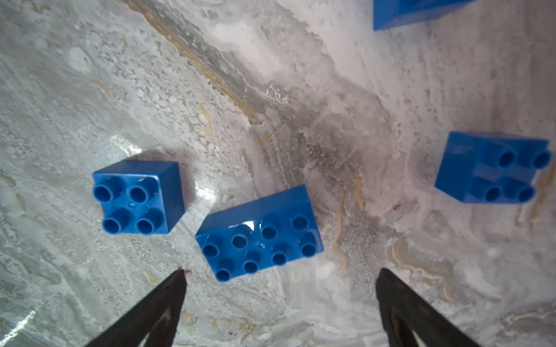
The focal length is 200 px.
Sweeping the blue lego block seen at [137, 188] away from the small blue brick seen at [253, 236] means moving it which way in the image, left or right?
[A] left
[B] right
Answer: A
A person stands across from the camera looking straight at it. To that person, is the blue lego block seen at [137, 188] on the left or right side of the small blue brick seen at [253, 236]?
[A] right
[B] left
Answer: A
